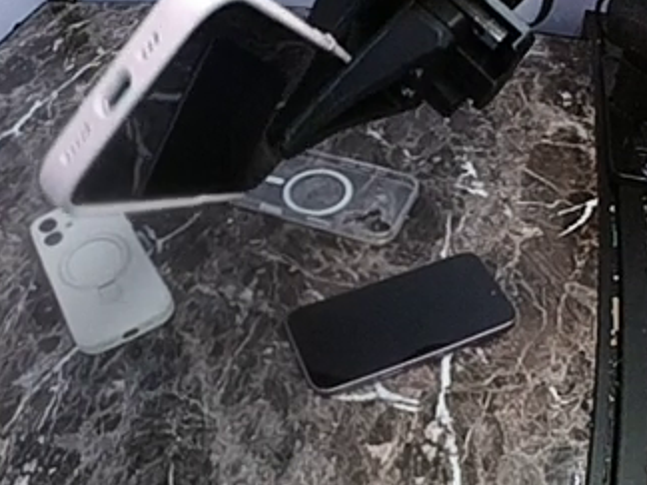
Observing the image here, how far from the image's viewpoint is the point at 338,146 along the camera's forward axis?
1.934ft

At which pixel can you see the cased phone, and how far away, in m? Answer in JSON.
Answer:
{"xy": [196, 96], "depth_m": 0.175}

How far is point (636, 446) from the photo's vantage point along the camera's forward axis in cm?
38.1

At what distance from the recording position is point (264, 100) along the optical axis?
211mm

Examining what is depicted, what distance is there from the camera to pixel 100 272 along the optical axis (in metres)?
0.485

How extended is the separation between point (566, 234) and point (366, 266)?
158 mm

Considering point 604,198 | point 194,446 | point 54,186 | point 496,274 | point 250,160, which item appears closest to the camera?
point 54,186

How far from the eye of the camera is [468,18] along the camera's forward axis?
255mm

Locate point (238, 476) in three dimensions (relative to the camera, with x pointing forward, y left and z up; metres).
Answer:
(0.385, 0.048, -0.137)

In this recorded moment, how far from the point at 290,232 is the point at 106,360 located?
168 millimetres

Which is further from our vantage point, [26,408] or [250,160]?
[26,408]

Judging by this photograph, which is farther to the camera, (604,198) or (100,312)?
(604,198)

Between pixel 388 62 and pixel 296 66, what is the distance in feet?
0.187

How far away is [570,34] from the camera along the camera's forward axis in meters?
0.777

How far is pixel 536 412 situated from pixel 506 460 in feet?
0.128

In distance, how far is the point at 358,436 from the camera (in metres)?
0.400

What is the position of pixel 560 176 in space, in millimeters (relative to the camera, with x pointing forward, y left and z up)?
(551, -198, 55)

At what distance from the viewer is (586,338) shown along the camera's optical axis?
1.439 ft
